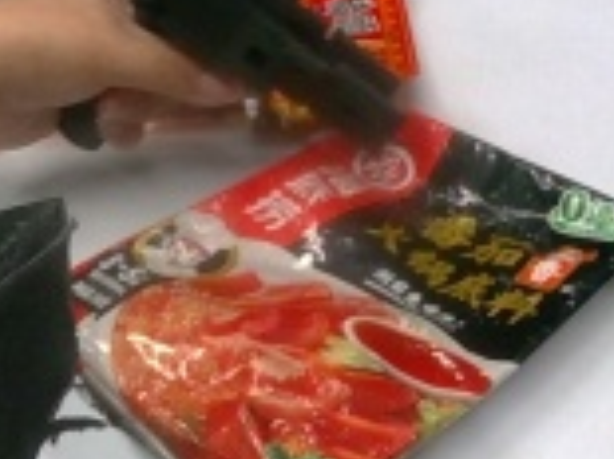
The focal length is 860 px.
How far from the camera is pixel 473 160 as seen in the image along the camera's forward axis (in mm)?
367

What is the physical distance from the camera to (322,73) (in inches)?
13.73

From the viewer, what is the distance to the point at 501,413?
292 mm

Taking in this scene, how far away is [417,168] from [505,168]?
0.04m

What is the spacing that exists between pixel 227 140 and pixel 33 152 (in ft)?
0.34

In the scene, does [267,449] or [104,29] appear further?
[104,29]

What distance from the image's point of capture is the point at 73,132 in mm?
391

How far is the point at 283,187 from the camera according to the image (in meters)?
0.36

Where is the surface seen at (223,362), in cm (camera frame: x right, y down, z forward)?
(-2.8, 4.4, 28.9)

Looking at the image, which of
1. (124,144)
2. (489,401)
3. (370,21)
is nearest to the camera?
(489,401)

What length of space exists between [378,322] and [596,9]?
33.8cm

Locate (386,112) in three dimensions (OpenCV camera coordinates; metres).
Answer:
(0.034, -0.050, 0.367)

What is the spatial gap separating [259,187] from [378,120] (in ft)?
0.19

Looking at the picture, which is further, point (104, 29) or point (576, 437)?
point (104, 29)

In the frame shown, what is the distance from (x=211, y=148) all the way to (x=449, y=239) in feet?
0.50

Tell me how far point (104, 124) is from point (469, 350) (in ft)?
0.66

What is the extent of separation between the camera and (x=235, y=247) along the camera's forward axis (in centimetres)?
33.7

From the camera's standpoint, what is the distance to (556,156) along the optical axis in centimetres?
41.4

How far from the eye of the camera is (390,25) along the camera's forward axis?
513 millimetres

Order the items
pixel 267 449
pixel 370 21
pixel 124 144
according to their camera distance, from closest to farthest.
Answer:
pixel 267 449, pixel 124 144, pixel 370 21

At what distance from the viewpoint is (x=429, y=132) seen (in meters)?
0.38

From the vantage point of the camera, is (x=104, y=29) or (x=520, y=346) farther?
(x=104, y=29)

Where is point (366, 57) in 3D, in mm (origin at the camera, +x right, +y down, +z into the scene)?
(28, -80, 399)
